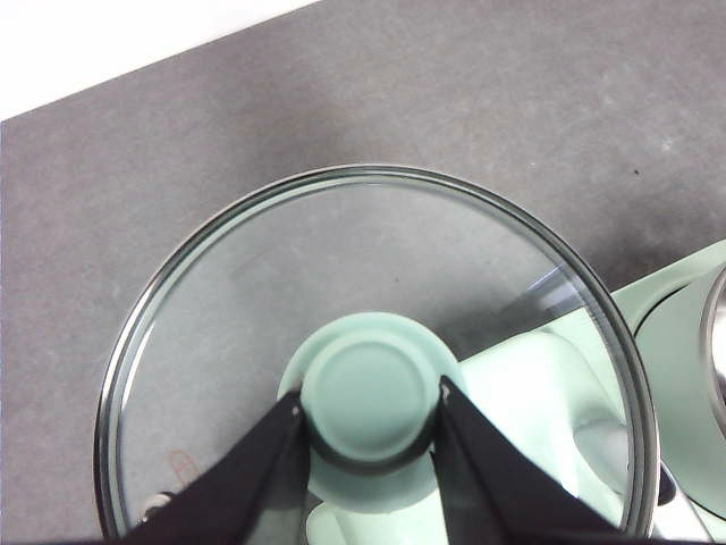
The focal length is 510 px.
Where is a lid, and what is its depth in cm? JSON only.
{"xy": [394, 263], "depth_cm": 40.2}
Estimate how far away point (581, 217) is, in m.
0.422
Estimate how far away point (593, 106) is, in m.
0.455
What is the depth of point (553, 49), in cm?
47.6
